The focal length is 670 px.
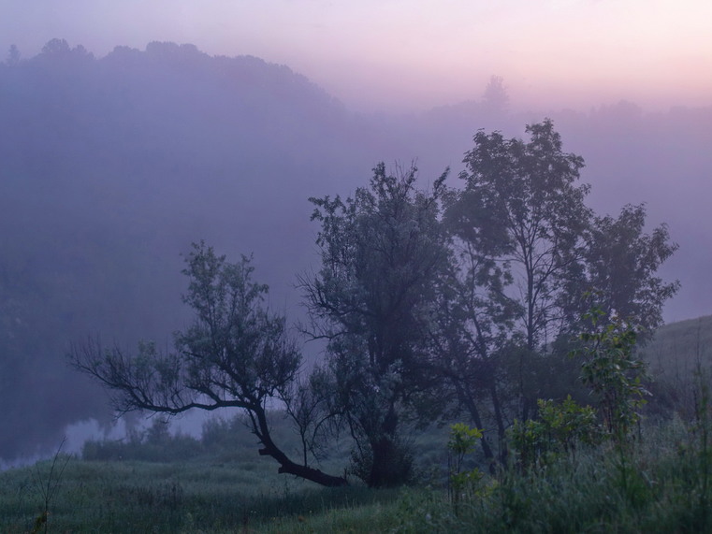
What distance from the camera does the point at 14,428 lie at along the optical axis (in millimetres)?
44453

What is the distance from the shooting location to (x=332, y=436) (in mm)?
17400

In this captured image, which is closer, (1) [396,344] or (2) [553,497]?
(2) [553,497]

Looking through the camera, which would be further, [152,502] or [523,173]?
[523,173]

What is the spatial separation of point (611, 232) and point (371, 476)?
34.4 ft

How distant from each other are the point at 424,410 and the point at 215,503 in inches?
264

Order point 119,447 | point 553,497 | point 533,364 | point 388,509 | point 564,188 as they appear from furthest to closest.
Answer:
point 119,447
point 564,188
point 533,364
point 388,509
point 553,497

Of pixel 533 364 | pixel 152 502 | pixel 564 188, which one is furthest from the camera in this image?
pixel 564 188

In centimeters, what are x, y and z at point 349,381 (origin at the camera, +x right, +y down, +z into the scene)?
(-16, 272, 1605)

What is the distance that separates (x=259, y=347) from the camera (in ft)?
55.7

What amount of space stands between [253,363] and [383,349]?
340cm

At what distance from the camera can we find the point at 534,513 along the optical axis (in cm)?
514

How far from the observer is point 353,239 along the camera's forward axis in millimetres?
17454

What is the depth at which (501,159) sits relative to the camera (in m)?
21.3

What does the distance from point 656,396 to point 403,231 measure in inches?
430

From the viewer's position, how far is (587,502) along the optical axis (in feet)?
16.3

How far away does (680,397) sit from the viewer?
14.5m

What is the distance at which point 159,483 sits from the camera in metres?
20.0

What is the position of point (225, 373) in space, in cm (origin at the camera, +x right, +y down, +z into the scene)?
(-325, 265, 1663)

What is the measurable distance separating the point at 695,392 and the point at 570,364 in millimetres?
11802

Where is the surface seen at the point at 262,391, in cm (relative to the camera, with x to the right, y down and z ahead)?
(-234, 312, 1681)

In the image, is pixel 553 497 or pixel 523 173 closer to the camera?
pixel 553 497

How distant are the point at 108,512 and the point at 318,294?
275 inches
